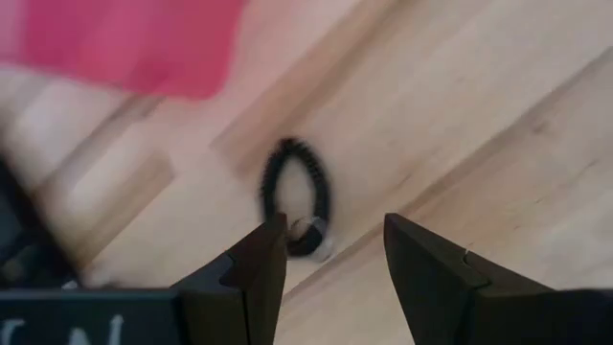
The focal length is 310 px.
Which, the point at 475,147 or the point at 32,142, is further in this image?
the point at 32,142

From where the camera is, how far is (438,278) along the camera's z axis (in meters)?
0.069

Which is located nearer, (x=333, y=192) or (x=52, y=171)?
(x=333, y=192)

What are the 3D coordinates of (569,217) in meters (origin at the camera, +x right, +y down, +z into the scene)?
(0.115, 0.018, 0.135)

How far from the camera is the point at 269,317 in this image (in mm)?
79

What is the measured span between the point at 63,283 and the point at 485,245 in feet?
0.801

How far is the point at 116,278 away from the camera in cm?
19.8

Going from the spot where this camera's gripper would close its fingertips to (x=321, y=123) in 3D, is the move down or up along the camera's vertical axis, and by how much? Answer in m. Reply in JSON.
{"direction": "up", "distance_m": 0.046}

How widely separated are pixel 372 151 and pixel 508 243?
0.075 meters

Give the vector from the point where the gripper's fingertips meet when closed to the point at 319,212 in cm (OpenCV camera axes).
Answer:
(-0.5, 0.0, 5.0)

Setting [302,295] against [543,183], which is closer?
[543,183]

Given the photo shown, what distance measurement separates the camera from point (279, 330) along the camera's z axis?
0.563ft

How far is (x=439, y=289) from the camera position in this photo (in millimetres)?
69

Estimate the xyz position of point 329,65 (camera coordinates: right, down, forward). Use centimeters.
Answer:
(1.1, -5.6, 15.9)

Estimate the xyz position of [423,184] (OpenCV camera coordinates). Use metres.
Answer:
(0.055, 0.004, 0.150)

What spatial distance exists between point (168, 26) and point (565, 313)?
212 millimetres

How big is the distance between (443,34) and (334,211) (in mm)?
100

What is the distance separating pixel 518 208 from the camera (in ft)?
0.459

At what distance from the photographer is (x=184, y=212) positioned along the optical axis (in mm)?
184

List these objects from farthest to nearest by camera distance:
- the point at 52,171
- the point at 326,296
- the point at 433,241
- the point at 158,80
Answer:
the point at 52,171, the point at 158,80, the point at 326,296, the point at 433,241

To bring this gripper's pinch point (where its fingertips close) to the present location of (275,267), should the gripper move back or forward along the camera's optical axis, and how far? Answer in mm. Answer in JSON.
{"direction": "back", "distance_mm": 26}

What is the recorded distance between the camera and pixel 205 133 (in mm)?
178

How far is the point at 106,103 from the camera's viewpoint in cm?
19.5

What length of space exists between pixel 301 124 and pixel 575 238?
0.446 ft

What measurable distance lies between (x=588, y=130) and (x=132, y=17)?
24.8cm

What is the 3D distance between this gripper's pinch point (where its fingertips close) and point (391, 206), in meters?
0.054

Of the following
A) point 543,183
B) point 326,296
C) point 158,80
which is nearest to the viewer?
point 543,183
